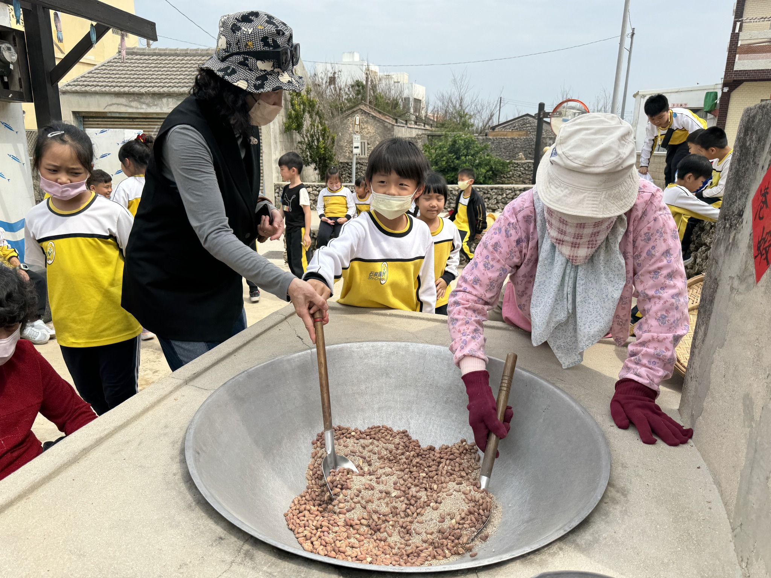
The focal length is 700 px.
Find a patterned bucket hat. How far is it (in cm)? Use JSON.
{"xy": [256, 53], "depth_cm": 196.9}
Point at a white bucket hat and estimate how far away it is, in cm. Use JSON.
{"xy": [590, 168], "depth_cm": 169.5}
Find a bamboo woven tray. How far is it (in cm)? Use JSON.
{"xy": [692, 316], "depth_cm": 249.0}
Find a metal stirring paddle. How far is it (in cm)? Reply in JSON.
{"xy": [492, 436], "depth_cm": 181.2}
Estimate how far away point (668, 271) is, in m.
1.84
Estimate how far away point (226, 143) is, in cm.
208.0
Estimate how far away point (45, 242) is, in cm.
256.1
